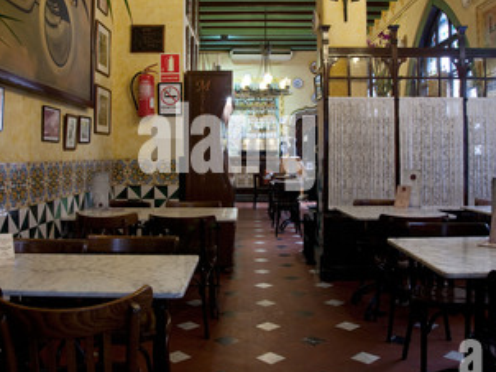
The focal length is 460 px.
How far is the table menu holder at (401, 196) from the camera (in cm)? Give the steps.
Endpoints: (402, 185), (402, 208)
Physical span ≈ 23.1 cm
Span in the image = 208 − 185 = 23 px
Depth = focal length × physical span / span in the image = 460 × 23.1 / 23 = 462.0 cm
